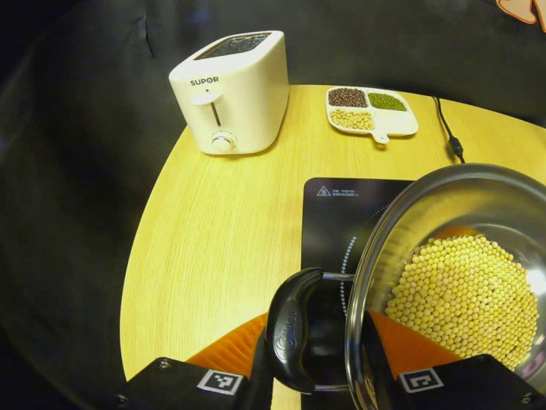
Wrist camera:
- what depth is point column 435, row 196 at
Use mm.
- approx. 137mm
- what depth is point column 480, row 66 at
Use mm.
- approx. 259mm
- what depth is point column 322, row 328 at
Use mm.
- approx. 163mm
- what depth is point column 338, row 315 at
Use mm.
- approx. 165mm
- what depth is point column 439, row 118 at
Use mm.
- approx. 345mm
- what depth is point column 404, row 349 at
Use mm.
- approx. 74mm
